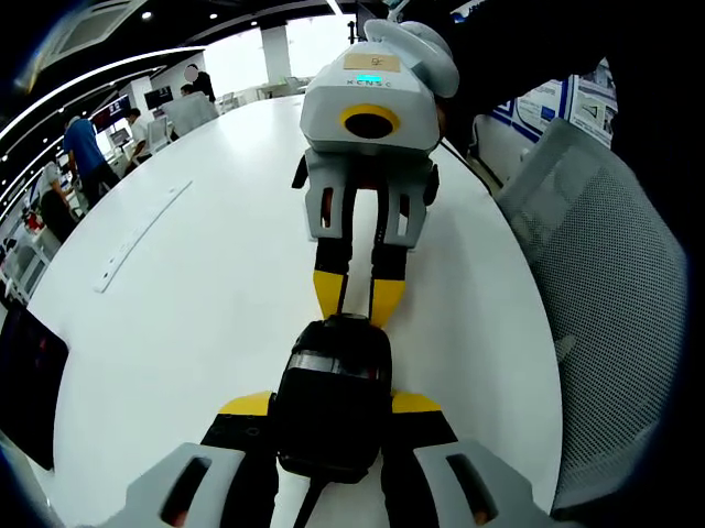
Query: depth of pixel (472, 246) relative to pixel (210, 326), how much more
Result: 5.0 cm.
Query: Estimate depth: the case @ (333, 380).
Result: 7.6 cm.
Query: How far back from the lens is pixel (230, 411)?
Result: 7.8 cm.
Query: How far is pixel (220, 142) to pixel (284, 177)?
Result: 44.4 cm.
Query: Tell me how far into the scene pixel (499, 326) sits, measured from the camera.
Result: 17.4 cm.
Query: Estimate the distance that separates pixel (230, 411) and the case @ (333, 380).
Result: 4.7 cm.
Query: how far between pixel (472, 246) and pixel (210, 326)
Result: 28.4 cm.
